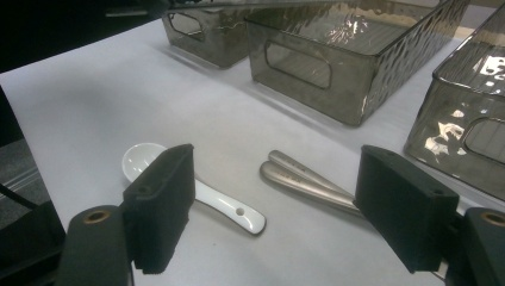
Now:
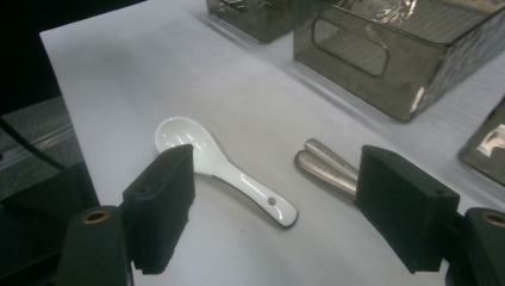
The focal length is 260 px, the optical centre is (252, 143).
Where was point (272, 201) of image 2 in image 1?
[240, 212]
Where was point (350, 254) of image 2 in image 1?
[317, 252]
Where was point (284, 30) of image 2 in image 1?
[241, 55]
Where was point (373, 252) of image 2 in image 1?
[338, 246]
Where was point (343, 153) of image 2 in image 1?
[304, 160]
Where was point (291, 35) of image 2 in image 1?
[247, 59]
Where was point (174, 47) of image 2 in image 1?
[138, 78]
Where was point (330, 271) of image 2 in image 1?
[300, 270]
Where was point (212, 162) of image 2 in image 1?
hidden
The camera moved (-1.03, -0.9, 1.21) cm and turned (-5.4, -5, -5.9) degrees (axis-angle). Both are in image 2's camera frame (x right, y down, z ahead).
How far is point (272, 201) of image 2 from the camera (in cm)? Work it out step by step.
Same point in image 1: (240, 212)
Lens distortion: small
Without the rotation = (240, 212) rotated by (5.4, 5, 5.9) degrees = (257, 186)
Shift in x = 257 - 272 = -15 px
Pixels from centre = 257 - 252 = 5 px
Depth = (focal length * move right - pixels from centre * move ahead) / shift = (260 * (-1.03) - 5 * 1.21) / (-15) = (-267.8 - 6.05) / (-15) = -273.85 / (-15) = 18.3 cm
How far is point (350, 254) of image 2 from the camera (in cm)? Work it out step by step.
Same point in image 1: (317, 252)
Lens distortion: small
Without the rotation = (317, 252) rotated by (5.4, 5, 5.9) degrees = (329, 234)
Shift in x = 329 - 350 = -21 px
Pixels from centre = 329 - 252 = 77 px
Depth = (focal length * move right - pixels from centre * move ahead) / shift = (260 * (-1.03) - 77 * 1.21) / (-21) = (-267.8 - 93.17) / (-21) = -360.97 / (-21) = 17.2 cm
